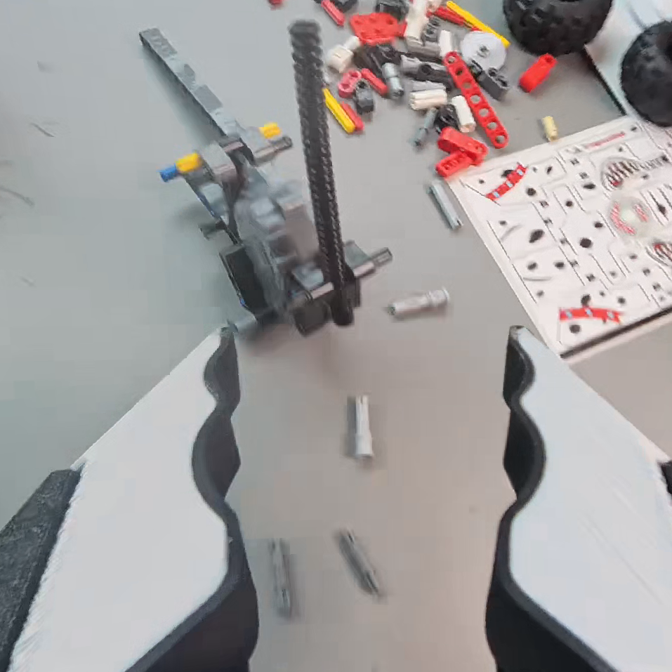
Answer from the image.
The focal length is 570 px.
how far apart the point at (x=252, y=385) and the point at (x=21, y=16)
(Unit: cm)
Roughly 20.6 cm
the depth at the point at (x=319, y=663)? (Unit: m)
Roughly 0.179 m
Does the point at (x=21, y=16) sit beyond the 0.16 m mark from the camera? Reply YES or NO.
YES
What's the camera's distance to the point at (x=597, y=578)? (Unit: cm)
Roughly 6.7 cm
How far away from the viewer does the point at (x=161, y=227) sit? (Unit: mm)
Roughly 244 mm
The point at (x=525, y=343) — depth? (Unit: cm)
Roughly 12.3 cm
